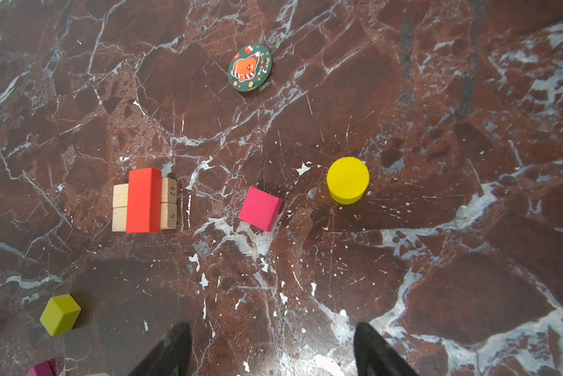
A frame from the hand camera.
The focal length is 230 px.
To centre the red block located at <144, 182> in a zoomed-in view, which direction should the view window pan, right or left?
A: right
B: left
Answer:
B
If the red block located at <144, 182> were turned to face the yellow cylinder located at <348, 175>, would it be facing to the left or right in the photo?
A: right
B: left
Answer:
A
